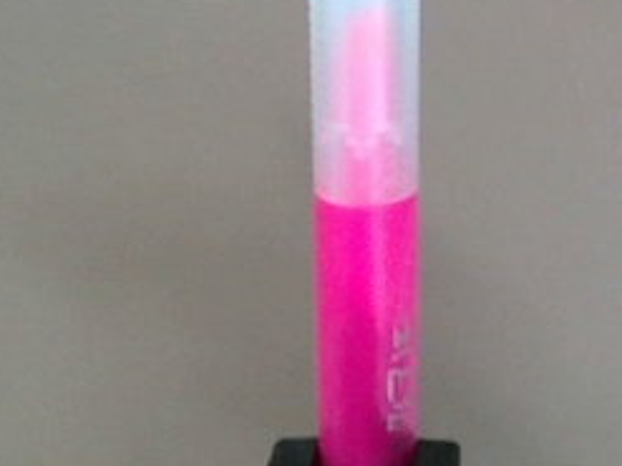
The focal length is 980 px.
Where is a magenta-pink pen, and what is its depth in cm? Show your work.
Position in the image: (366, 295)
Opposite edges: (316, 346), (416, 346)
Size in pixels = 416 - 316 = 100 px
Actual size ≈ 1.5 cm
Depth = focal length * actual size / size in pixels = 980 * 1.5 / 100 = 14.7 cm
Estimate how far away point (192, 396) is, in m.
0.376
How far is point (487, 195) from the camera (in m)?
0.379
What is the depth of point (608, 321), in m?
0.395
